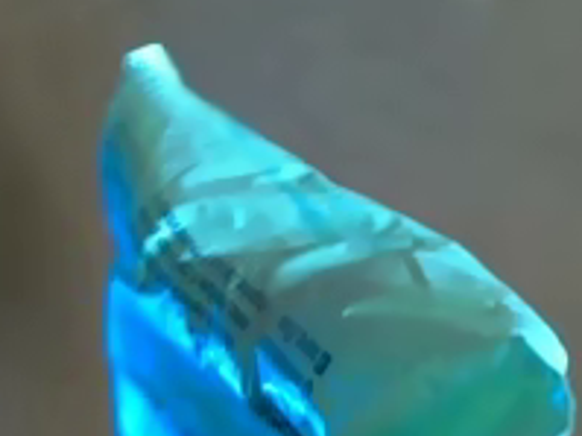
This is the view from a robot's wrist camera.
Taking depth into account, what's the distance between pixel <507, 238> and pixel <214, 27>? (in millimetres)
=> 89 mm.
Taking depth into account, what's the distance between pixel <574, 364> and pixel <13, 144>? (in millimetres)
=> 157 mm.
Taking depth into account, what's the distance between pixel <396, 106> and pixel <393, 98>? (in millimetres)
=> 2 mm.
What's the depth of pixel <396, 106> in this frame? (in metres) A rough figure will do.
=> 0.23 m.
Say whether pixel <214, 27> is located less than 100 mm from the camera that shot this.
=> Nope.
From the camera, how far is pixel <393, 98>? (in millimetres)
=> 229 mm.
